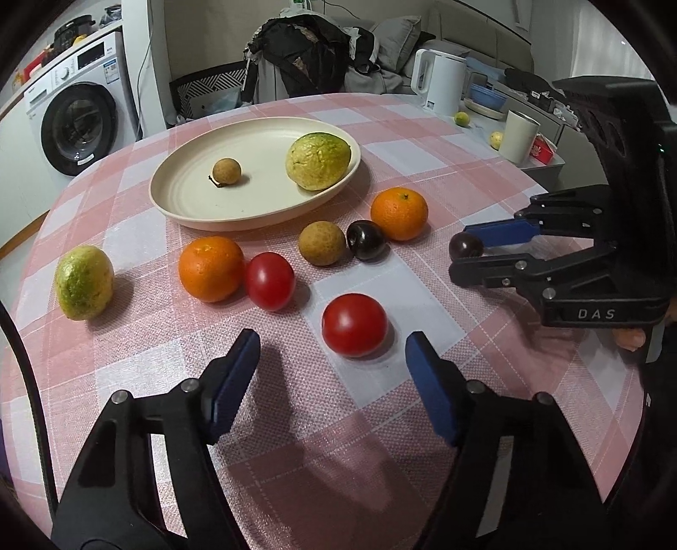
The range from the camera to the green-yellow fruit at [317, 161] is 17.6 cm.
Comparing how far the red tomato and the small brown fruit at [226, 171] are from the camera, the nearer is the red tomato.
From the viewpoint of this photo, the cup is 46.6 cm away.
The camera is separated from the white kettle by 68.4 cm.
